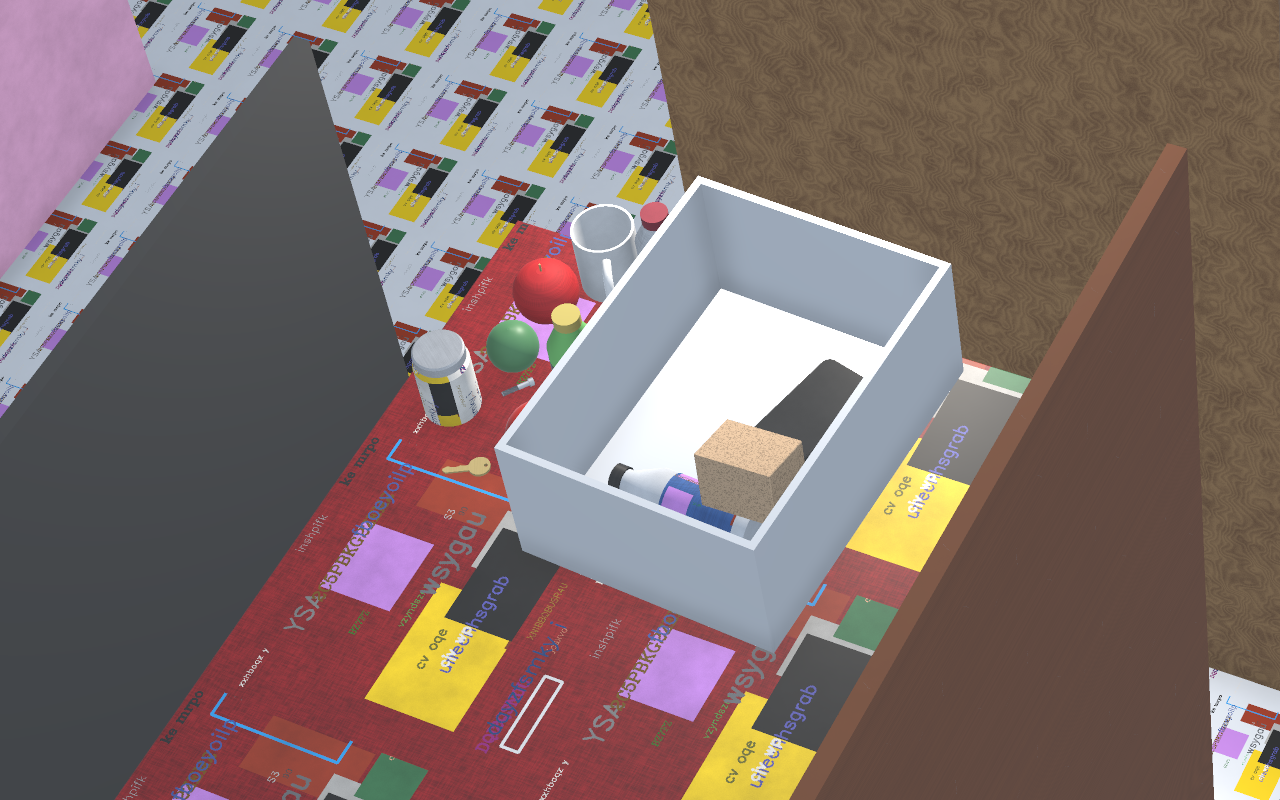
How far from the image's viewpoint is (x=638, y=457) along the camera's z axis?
3.84 metres

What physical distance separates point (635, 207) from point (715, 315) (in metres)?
1.43

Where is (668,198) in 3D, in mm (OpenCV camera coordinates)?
(41, -293, 5366)

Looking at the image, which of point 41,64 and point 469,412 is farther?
point 41,64

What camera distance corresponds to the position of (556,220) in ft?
17.62

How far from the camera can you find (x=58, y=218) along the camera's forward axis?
551.8 cm

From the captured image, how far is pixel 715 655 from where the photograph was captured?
3.67 m

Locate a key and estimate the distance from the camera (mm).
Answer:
(471, 467), 3865 mm

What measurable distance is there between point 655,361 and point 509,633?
0.36 metres

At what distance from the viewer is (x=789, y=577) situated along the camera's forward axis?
143.00 inches

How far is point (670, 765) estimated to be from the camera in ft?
11.79

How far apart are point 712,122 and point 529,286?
1.673ft

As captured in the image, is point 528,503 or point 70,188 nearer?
point 528,503

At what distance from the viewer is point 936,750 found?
3312mm

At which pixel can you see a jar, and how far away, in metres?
(445,378), 3.847 metres

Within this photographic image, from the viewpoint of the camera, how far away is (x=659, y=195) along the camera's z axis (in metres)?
5.37

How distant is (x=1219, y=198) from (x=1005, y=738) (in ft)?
2.63

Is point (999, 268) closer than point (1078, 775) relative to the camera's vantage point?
No

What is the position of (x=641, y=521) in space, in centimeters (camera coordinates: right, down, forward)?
(0.1, 11.9, 360.9)
